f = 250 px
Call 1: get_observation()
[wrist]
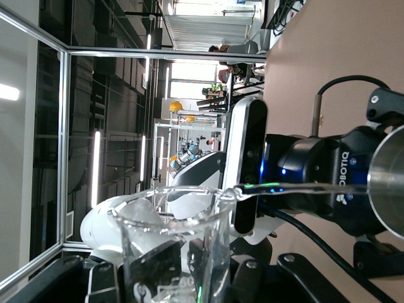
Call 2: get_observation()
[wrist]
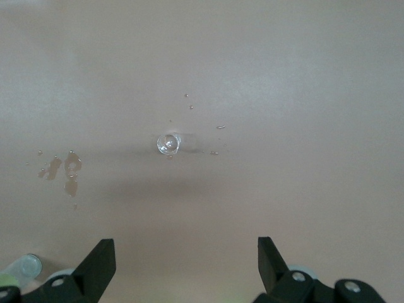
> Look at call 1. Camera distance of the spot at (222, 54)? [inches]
That's 53.4 in.
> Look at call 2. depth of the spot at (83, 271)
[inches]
It's 4.5 in away.
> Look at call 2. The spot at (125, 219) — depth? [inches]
That's 26.2 in.
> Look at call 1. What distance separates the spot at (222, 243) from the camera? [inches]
Estimated at 4.6 in.
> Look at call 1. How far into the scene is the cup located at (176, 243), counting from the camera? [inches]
Depth: 4.2 in.
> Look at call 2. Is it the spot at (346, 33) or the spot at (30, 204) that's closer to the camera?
Pretty sure it's the spot at (346, 33).
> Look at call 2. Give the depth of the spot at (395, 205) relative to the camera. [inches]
Around 24.6 in.
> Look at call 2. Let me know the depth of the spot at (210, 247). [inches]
About 26.2 in from the camera.
